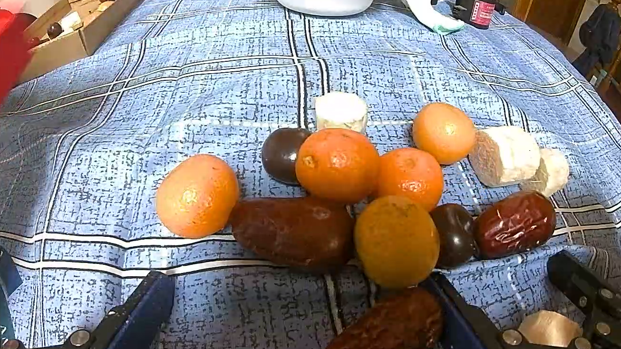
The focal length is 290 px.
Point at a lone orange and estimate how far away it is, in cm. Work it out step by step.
Pixel: (197, 197)
Edges: (174, 234), (221, 159)
Size in the image = sqrt((221 - 174)^2 + (234 - 159)^2) = 89 px
True size: about 3.4 cm
Distance = focal length * true size / size in the image = 290 * 3.4 / 89 = 11.1 cm
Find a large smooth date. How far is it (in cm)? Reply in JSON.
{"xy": [292, 232], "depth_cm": 9.9}
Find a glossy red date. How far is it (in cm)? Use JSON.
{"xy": [515, 223], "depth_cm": 9.9}
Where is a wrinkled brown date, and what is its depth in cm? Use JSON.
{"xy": [380, 342], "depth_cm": 7.8}
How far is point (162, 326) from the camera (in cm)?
9.8
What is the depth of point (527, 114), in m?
0.18
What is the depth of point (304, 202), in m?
0.11
